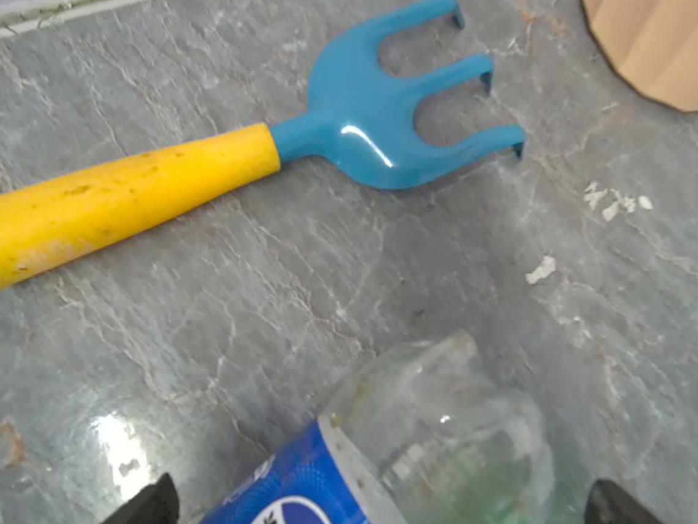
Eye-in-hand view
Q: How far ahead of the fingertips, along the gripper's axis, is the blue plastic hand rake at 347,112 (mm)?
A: 104 mm
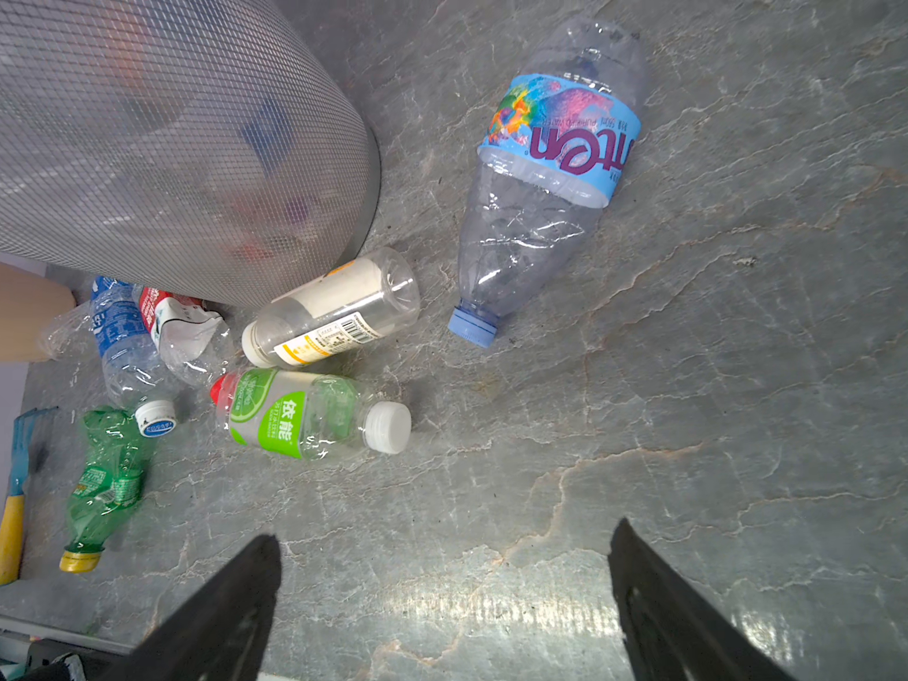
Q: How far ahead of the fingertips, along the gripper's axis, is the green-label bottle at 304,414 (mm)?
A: 157 mm
